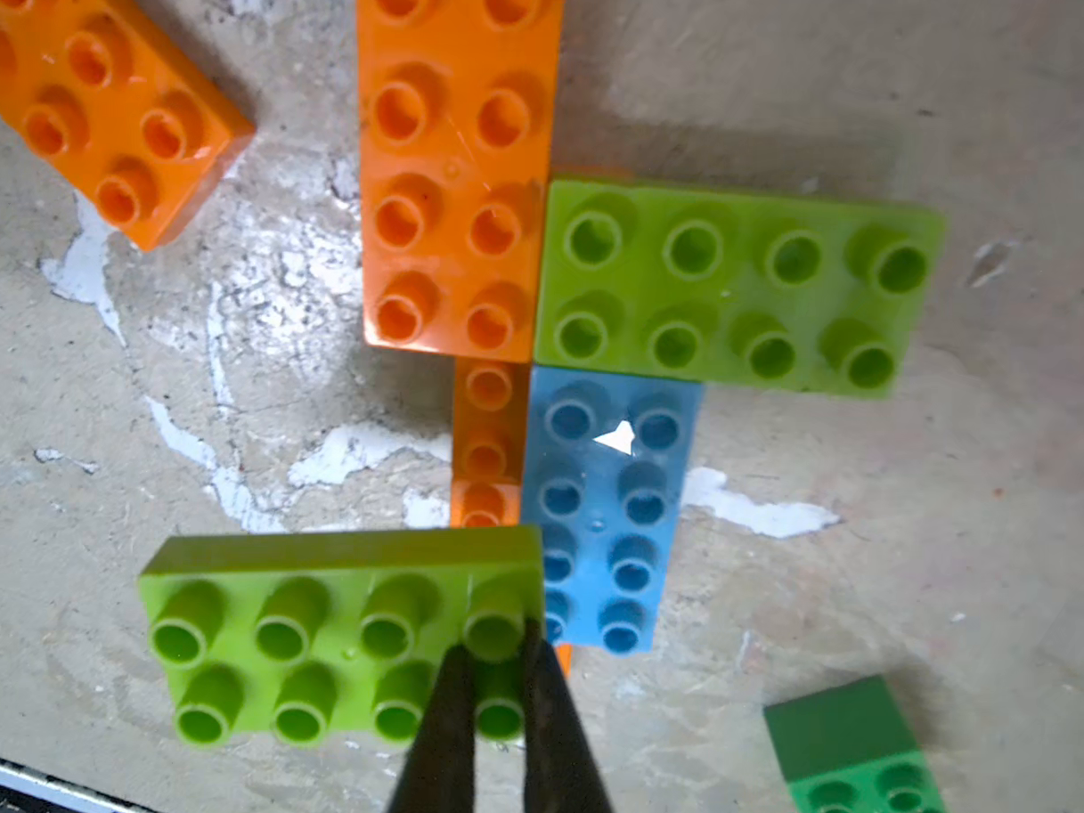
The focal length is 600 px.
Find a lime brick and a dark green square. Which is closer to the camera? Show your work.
Lime brick: pixel (737, 286), depth: about 10.2 cm
Dark green square: pixel (853, 767), depth: about 14.3 cm
Depths: 10.2 < 14.3
Closer: lime brick
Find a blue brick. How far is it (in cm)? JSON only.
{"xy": [608, 517], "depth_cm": 12.2}
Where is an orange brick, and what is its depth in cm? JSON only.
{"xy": [461, 145], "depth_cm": 9.8}
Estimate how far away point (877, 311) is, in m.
0.100
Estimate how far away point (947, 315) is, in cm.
12.0
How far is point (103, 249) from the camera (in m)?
0.133
